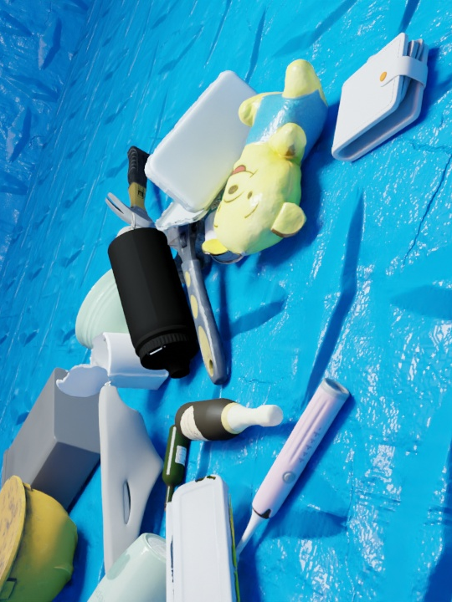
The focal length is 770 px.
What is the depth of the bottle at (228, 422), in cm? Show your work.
Opposite edges: (174, 421), (282, 416)
Physical span ≈ 11.5 cm
Span in pixels = sqrt((282 - 174)^2 + (421 - 416)^2) = 108 px
Depth = focal length * physical span / span in pixels = 770 * 11.5 / 108 = 82.0 cm
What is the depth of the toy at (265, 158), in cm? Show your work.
Opposite edges: (300, 59), (248, 255)
Physical span ≈ 23.4 cm
Span in pixels = sqrt((300 - 248)^2 + (255 - 59)^2) = 203 px
Depth = focal length * physical span / span in pixels = 770 * 23.4 / 203 = 88.8 cm
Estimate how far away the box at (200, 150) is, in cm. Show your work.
Opposite edges: (251, 87), (155, 226)
Physical span ≈ 22.1 cm
Span in pixels = sqrt((251 - 155)^2 + (226 - 87)^2) = 169 px
Depth = focal length * physical span / span in pixels = 770 * 22.1 / 169 = 100.7 cm
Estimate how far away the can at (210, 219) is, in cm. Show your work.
Opposite edges: (218, 193), (238, 261)
Physical span ≈ 9.1 cm
Span in pixels = sqrt((238 - 218)^2 + (261 - 193)^2) = 71 px
Depth = focal length * physical span / span in pixels = 770 * 9.1 / 71 = 98.7 cm
